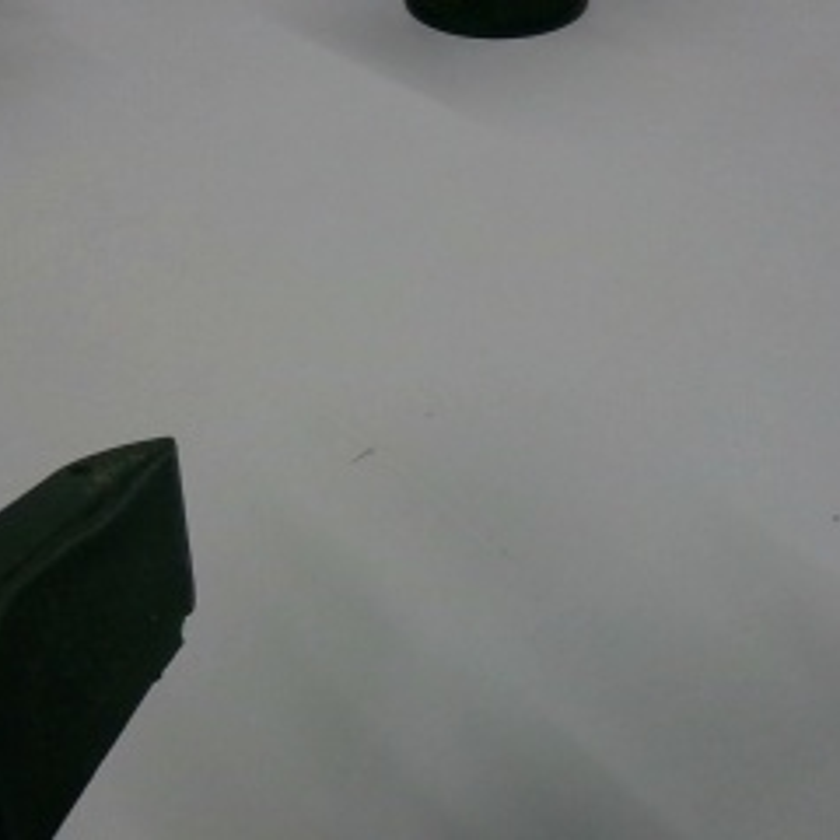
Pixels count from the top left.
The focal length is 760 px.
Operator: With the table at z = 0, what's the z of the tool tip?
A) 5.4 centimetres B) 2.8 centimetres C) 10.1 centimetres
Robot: A) 5.4 centimetres
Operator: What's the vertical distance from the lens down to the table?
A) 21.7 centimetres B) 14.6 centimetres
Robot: B) 14.6 centimetres
